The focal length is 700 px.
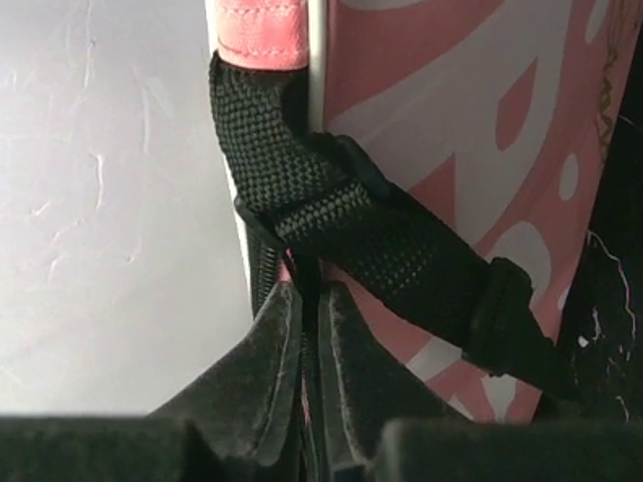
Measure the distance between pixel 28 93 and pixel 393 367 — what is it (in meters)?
0.702

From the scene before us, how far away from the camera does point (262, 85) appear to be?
0.411 feet

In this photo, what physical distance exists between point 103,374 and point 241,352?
2.486 feet

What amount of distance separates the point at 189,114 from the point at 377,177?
687 millimetres

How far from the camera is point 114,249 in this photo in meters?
0.783

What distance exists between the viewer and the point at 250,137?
0.128 meters

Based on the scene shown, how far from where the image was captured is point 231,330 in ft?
2.867

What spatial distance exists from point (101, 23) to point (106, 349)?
1.182ft

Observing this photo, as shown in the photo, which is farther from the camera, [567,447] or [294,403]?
[294,403]

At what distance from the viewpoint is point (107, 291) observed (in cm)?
79.0

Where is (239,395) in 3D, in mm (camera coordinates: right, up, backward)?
(-10, -19, -86)

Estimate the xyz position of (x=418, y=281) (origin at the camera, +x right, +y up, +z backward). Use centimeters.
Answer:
(2.0, -0.8, -14.3)

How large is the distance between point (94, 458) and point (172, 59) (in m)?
0.777

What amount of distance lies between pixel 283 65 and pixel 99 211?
683mm

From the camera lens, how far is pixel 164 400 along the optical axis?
852 mm

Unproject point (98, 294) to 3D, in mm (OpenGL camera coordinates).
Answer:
(-248, -59, -785)

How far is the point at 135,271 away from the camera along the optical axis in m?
0.799

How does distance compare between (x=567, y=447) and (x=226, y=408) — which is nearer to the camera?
(x=567, y=447)

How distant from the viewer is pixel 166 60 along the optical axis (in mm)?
762

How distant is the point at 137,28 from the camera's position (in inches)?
29.13
